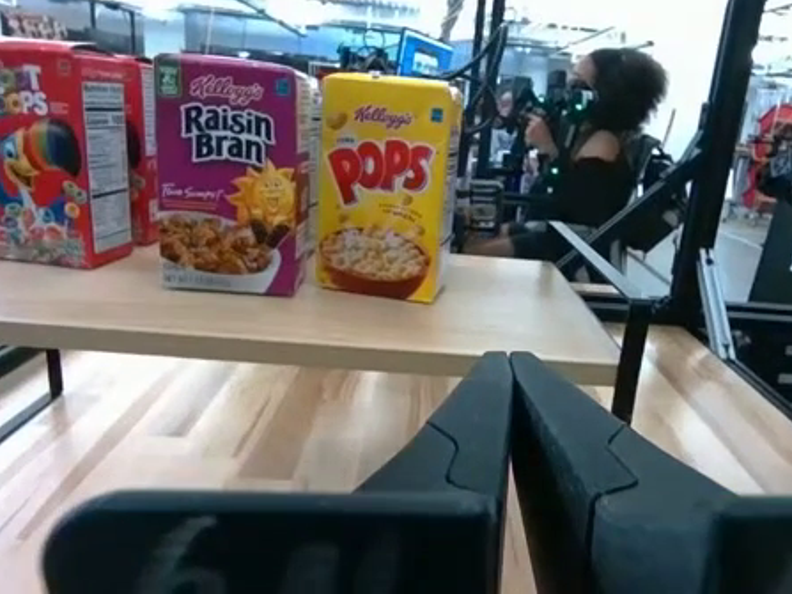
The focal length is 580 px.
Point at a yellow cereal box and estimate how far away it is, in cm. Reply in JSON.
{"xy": [392, 116], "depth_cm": 31.1}
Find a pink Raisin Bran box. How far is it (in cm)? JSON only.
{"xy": [234, 103], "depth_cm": 29.5}
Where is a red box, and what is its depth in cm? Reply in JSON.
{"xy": [38, 87], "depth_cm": 30.9}
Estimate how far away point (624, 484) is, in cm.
5.9
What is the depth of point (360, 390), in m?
0.53
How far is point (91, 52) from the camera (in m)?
0.33
